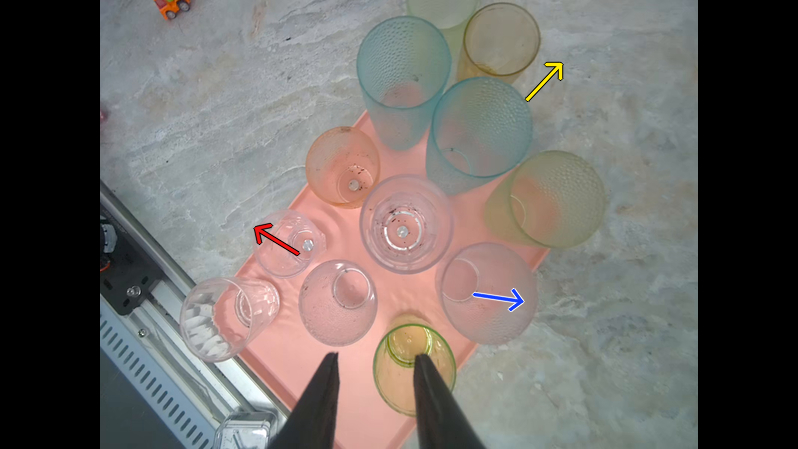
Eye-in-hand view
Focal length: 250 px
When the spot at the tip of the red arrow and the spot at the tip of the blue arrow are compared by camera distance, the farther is the spot at the tip of the red arrow.
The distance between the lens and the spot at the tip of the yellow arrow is 34.3 cm.
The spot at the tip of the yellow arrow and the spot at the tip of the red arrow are 44.0 cm apart.
